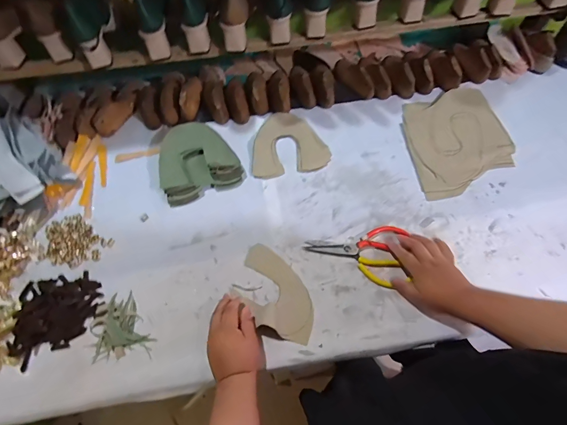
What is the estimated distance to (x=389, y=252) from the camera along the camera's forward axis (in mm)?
640

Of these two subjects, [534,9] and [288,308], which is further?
[534,9]

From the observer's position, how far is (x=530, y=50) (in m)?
0.809

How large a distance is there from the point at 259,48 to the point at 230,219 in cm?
41.8

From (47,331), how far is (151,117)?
1.671ft

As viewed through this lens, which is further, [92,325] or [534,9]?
[534,9]

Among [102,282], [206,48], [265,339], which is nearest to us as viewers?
[265,339]

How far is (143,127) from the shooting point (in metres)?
0.819

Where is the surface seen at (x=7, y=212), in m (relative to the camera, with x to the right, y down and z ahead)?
(-0.580, 0.001, 0.698)

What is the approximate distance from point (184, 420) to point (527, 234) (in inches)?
51.01

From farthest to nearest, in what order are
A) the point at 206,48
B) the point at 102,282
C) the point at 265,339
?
1. the point at 206,48
2. the point at 102,282
3. the point at 265,339

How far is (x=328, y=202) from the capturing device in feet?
2.326

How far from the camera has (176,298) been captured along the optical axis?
0.630 meters

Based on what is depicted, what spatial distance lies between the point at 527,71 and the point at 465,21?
203 mm

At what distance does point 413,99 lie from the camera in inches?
31.94

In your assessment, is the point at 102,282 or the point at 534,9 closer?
the point at 102,282

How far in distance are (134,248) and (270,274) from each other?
288mm

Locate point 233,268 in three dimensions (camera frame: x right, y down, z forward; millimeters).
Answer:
(-98, 110, 655)

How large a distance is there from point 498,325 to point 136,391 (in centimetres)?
56.3

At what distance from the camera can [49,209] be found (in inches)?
28.87

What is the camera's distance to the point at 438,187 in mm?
699

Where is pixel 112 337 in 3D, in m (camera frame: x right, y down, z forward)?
(-0.304, 0.223, 0.593)

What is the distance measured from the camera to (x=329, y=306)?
1.983ft
